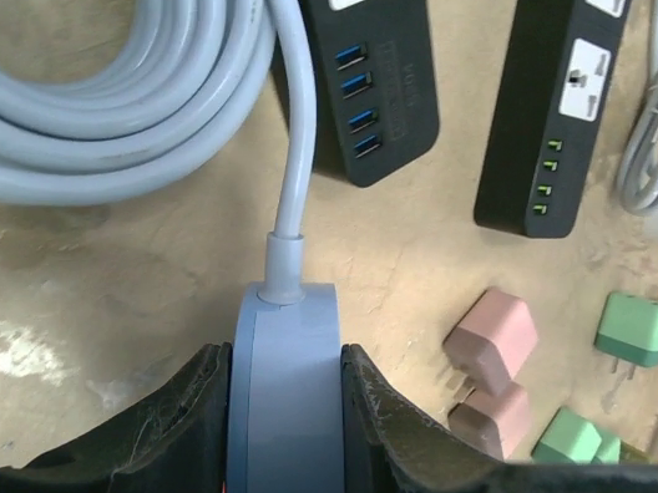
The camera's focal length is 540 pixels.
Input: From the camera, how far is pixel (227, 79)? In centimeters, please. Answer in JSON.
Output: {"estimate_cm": 13.9}
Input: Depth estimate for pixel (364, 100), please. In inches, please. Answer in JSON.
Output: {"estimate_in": 7.2}
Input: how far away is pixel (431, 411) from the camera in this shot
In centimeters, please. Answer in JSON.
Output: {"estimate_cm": 30.9}
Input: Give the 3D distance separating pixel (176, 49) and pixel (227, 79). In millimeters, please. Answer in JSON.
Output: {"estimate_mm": 15}
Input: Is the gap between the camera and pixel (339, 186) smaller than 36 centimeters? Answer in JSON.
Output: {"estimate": true}
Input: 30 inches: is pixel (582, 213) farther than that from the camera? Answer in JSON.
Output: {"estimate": false}
